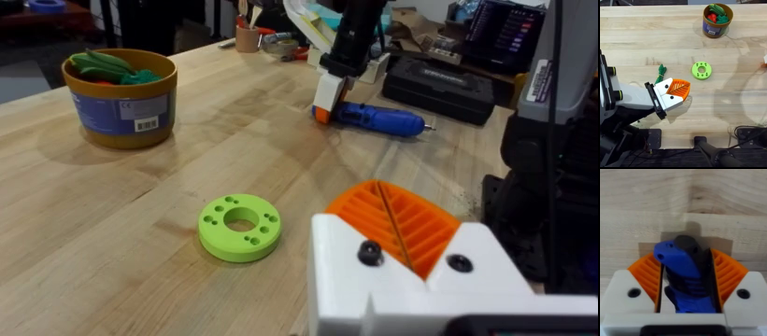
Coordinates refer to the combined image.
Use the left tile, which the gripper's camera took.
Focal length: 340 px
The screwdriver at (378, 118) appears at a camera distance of 58.7 cm.
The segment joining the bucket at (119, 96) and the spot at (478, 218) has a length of 48.3 cm.
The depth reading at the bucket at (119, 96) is 40.4 cm.
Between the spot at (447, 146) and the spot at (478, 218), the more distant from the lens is the spot at (447, 146).
